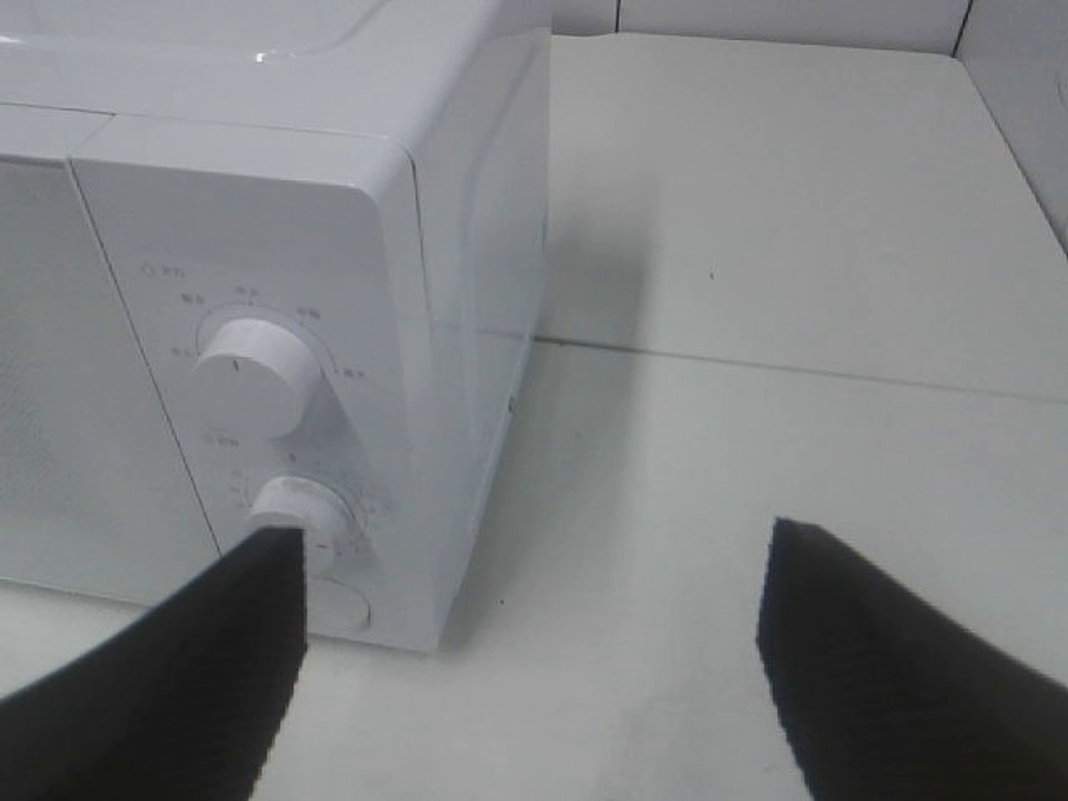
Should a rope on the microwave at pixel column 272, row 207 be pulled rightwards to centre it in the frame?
yes
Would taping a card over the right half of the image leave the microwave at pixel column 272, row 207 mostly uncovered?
yes
